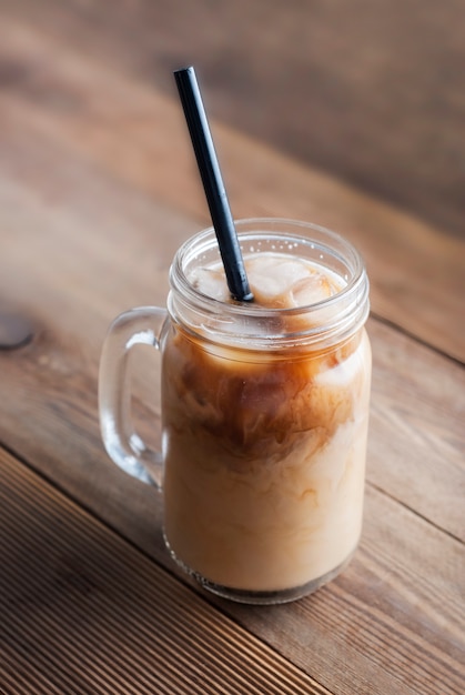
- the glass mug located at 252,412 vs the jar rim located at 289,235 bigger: The glass mug.
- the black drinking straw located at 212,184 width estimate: 6 millimetres.
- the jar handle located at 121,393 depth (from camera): 589 millimetres.
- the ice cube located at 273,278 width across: 22 millimetres.
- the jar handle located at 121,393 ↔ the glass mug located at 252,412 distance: 84 millimetres.
